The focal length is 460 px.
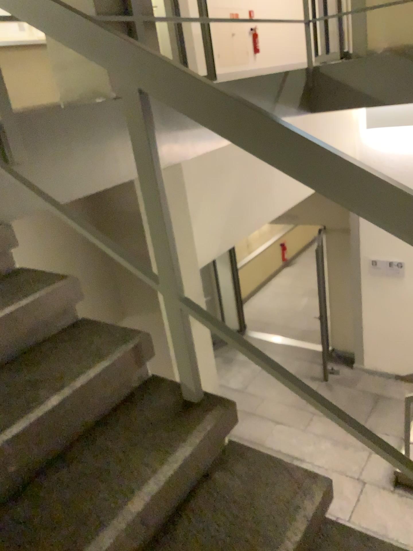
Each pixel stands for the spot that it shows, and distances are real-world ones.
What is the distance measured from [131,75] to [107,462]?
3.04 feet

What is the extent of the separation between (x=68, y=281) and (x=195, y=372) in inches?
22.1

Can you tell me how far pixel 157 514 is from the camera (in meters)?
1.11

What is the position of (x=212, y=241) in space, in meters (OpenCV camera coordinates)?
(0.05, -0.20, 3.24)

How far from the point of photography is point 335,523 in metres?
1.28

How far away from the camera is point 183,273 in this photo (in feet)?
8.86

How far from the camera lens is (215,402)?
1371mm

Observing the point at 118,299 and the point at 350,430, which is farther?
the point at 118,299

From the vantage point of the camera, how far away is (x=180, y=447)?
1.18 metres

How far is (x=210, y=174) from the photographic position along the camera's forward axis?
10.6 feet

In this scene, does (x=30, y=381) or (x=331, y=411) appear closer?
(x=331, y=411)

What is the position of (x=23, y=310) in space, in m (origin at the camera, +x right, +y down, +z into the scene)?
(-0.55, 0.12, 1.39)

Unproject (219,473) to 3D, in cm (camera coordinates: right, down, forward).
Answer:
(4, 56, 127)

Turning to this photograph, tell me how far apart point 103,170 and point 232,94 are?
3.93 feet

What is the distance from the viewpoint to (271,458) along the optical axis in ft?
4.37

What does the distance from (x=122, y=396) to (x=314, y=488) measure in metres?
0.60

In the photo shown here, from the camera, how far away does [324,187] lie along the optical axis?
2.87 feet

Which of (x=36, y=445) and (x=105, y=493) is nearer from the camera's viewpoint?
(x=105, y=493)

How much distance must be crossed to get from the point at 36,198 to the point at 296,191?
2996 millimetres

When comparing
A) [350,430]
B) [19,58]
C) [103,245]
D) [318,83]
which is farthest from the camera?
[318,83]

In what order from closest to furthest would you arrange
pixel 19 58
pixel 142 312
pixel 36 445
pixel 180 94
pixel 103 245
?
pixel 180 94 → pixel 36 445 → pixel 103 245 → pixel 19 58 → pixel 142 312

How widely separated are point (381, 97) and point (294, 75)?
65 cm

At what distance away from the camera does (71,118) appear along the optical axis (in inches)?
73.0
